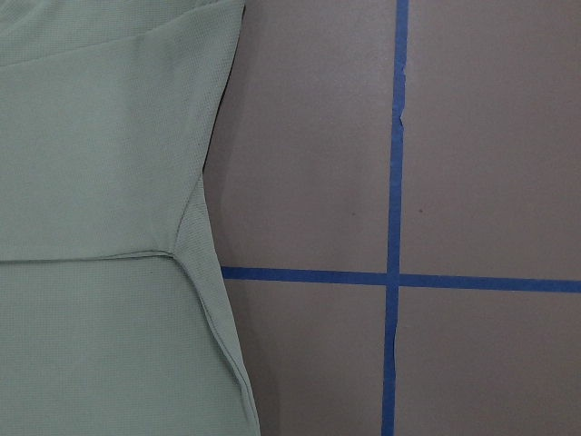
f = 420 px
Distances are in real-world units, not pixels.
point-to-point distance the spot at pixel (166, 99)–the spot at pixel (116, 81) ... 4.5 cm.
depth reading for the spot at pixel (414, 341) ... 33.7 cm.
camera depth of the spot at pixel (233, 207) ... 34.7 cm.
